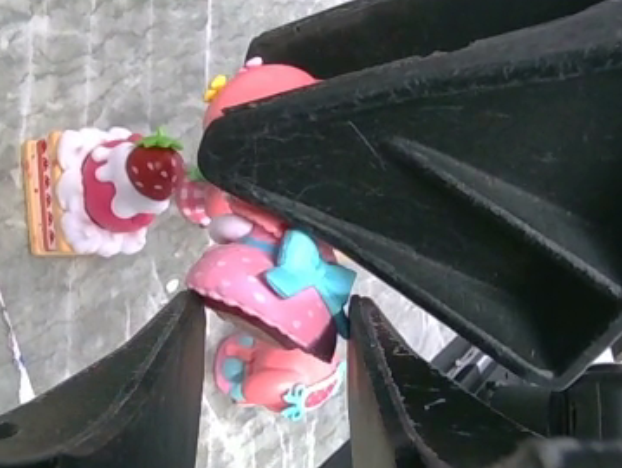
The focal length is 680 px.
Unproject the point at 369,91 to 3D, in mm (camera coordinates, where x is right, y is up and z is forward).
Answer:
(10, 24, 112)

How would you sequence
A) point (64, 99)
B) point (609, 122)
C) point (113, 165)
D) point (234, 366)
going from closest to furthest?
point (609, 122) → point (113, 165) → point (64, 99) → point (234, 366)

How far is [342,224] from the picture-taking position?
0.129 metres

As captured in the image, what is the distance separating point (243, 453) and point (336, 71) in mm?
248

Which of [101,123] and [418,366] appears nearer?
[418,366]

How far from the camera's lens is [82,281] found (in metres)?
0.289

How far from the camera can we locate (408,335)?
1.649ft

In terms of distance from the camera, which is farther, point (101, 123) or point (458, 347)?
point (458, 347)

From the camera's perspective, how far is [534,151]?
0.366 feet

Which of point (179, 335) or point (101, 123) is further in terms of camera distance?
point (101, 123)

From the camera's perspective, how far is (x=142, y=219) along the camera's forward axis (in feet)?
0.839

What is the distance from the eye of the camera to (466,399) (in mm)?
88

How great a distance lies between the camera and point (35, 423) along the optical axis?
7.8cm

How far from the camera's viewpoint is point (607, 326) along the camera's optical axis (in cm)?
11.6

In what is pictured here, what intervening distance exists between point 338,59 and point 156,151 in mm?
106

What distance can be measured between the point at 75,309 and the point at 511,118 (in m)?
0.226

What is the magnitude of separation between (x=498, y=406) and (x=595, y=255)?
0.448 metres

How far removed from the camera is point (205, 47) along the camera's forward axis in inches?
14.57

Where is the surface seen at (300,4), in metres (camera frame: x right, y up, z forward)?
(-0.007, 0.153, 0.451)

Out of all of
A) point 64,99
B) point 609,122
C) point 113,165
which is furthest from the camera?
point 64,99

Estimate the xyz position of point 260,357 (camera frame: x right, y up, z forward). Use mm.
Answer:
(-24, -60, 327)

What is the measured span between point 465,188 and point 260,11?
33.0cm

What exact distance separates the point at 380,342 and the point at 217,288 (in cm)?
3.4
